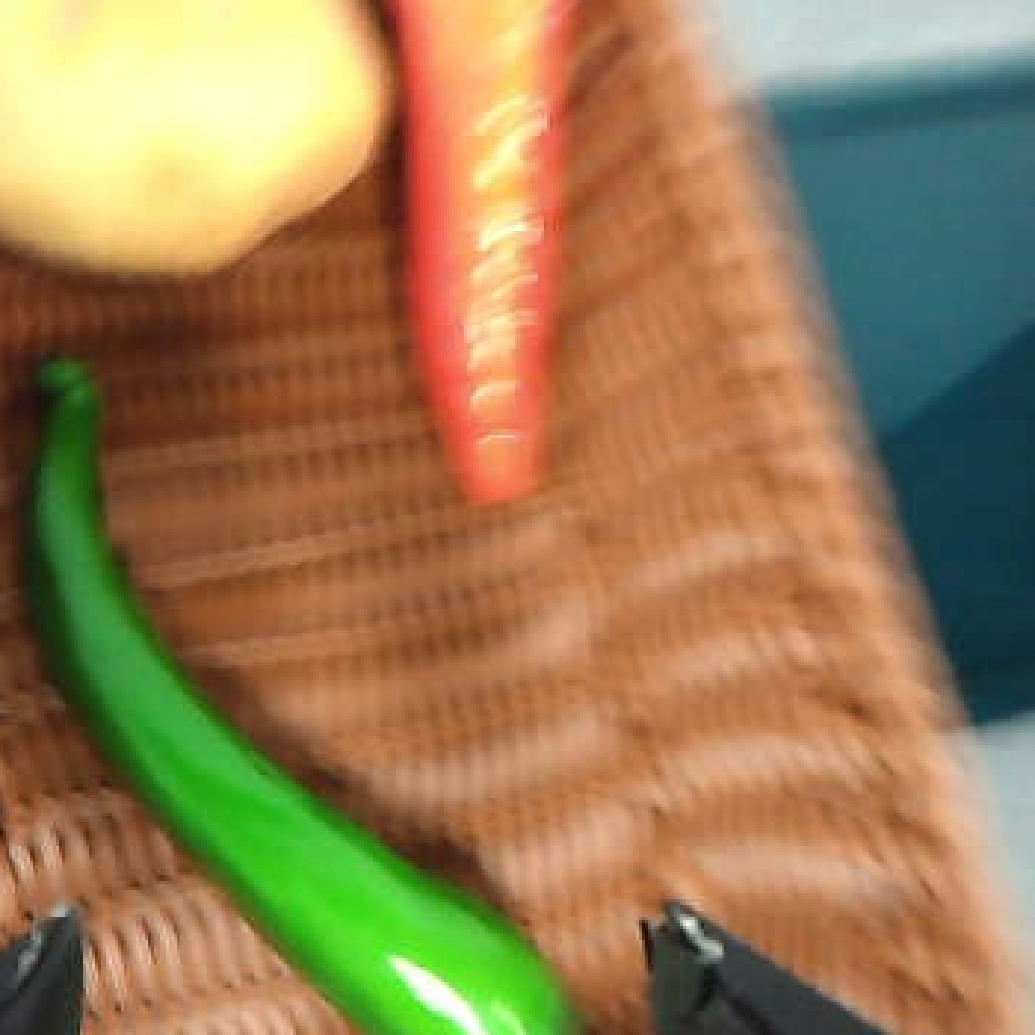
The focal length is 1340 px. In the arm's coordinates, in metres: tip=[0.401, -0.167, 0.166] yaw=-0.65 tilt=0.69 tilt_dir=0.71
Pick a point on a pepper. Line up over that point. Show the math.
Pepper: at (403, 947)
Going straight down, the gripper lands at: (258, 1032)
Error right in the picture ≈ 0.021 m
Error up in the picture ≈ 0.012 m
Picture right, in the arm's axes = (cos(yaw), sin(yaw)) = (cos(-0.65), sin(-0.65)) = (0.796, -0.605)
Picture up, in the arm's axes = (-sin(yaw), cos(yaw)) = (0.605, 0.796)
Move = error right × picture right + error up × picture up = 0.021 × (0.796, -0.605) + 0.012 × (0.605, 0.796) = (0.024, -0.003) m
Goal = tip + move = (0.401, -0.167) + (0.024, -0.003) = (0.425, -0.170) m
Length of the move = √(0.024² + (-0.003)²) = 0.024 m
Lined up before the move (within 0.02 m)? 0.024 ≥ 0.02, so no
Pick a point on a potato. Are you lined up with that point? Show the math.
Potato: at (122, 119)
Going straight down, the gripper lands at: (258, 1032)
Error right in the picture ≈ -0.033 m
Error up in the picture ≈ 0.157 m
Picture right, in the arm's axes = (cos(yaw), sin(yaw)) = (cos(-0.65), sin(-0.65)) = (0.796, -0.605)
Picture up, in the arm's axes = (-sin(yaw), cos(yaw)) = (0.605, 0.796)
Move = error right × picture right + error up × picture up = -0.033 × (0.796, -0.605) + 0.157 × (0.605, 0.796) = (0.069, 0.145) m
Goal = tip + move = (0.401, -0.167) + (0.069, 0.145) = (0.470, -0.022) m
Length of the move = √(0.069² + 0.145²) = 0.161 m
Lined up (within 0.02 m)? 0.161 ≥ 0.02, so no
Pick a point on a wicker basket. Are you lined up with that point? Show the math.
Wicker basket: at (616, 693)
Going straight down, the gripper lands at: (258, 1032)
Error right in the picture ≈ 0.073 m
Error up in the picture ≈ 0.069 m
Picture right, in the arm's axes = (cos(yaw), sin(yaw)) = (cos(-0.65), sin(-0.65)) = (0.796, -0.605)
Picture up, in the arm's axes = (-sin(yaw), cos(yaw)) = (0.605, 0.796)
Move = error right × picture right + error up × picture up = 0.073 × (0.796, -0.605) + 0.069 × (0.605, 0.796) = (0.100, 0.011) m
Goal = tip + move = (0.401, -0.167) + (0.100, 0.011) = (0.501, -0.156) m
Length of the move = √(0.100² + 0.011²) = 0.101 m
Lined up (within 0.02 m)? 0.101 ≥ 0.02, so no
